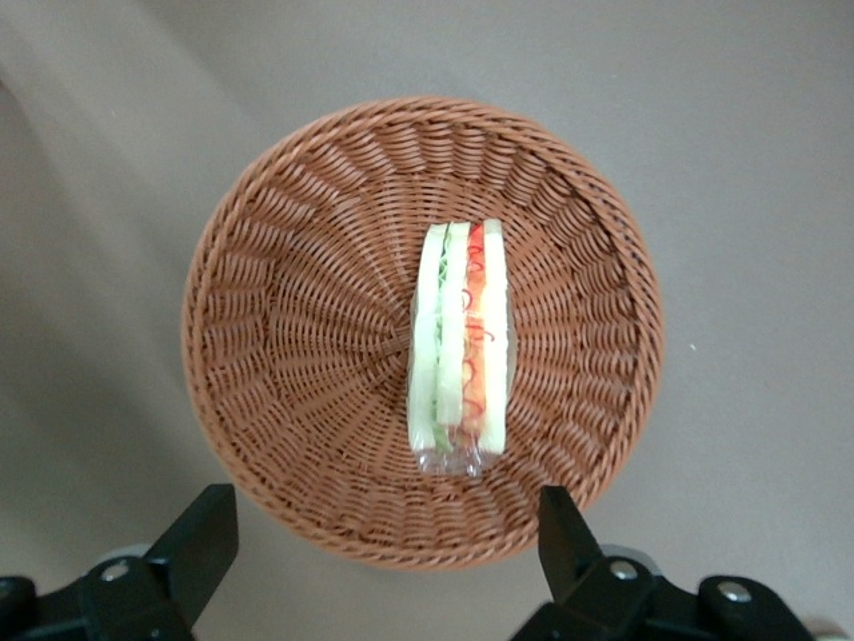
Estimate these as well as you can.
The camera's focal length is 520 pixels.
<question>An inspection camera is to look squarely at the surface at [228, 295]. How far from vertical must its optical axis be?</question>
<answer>58°</answer>
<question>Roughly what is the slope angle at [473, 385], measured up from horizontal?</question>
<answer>42°</answer>
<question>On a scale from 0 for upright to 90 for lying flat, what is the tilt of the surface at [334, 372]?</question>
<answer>89°</answer>
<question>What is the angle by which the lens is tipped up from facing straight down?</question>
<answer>8°</answer>
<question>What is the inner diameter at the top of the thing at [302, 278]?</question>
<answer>10.7 in</answer>
